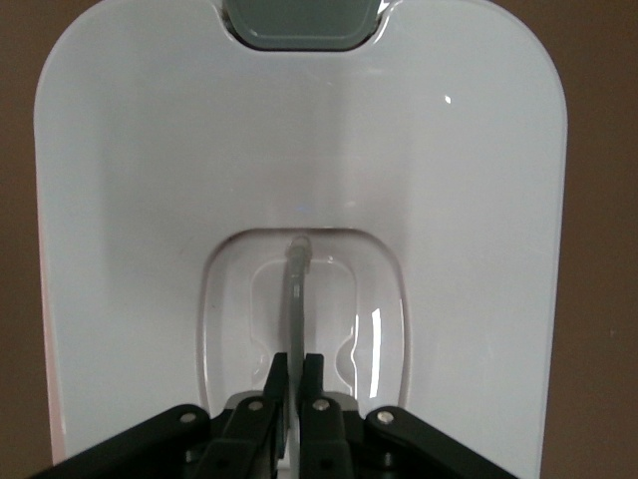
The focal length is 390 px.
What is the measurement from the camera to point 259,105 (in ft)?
0.528

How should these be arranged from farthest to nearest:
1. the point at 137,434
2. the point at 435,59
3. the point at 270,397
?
the point at 435,59
the point at 270,397
the point at 137,434

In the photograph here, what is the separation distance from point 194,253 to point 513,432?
0.171 m

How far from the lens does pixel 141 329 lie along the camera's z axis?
17.6 centimetres

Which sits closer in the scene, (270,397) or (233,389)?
(270,397)

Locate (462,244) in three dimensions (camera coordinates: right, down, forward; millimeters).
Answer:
(61, 1, 168)

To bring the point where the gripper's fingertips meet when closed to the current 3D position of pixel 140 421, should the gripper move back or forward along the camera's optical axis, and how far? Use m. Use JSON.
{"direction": "forward", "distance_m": 0.019}

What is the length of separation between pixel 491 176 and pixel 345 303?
3.29 inches

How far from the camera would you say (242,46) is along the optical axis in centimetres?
15.7

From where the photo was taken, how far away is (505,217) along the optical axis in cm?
16.6

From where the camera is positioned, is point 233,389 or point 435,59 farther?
point 233,389

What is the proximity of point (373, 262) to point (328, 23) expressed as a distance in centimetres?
10.0

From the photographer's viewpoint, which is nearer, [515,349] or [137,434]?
[137,434]

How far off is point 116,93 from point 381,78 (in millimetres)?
111

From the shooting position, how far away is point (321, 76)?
0.158 metres

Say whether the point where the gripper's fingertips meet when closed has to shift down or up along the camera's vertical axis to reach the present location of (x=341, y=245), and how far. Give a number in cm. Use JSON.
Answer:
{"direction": "up", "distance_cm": 6.1}

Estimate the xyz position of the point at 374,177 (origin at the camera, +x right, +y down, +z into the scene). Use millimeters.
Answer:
(22, -28, 165)

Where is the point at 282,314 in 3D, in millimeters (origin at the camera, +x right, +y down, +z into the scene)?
(-18, 32, 175)

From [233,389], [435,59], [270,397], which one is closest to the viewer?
[270,397]

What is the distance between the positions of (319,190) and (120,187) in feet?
0.284

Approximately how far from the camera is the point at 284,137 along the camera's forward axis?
163mm

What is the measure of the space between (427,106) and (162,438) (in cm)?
15.0

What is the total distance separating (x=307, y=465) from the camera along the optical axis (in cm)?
8.6

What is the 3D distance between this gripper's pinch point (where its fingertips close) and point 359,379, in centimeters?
3.1

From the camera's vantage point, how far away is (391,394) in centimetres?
17.9

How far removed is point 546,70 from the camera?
0.515 ft

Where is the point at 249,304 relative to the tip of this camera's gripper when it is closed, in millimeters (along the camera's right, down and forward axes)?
(-22, -35, 11)
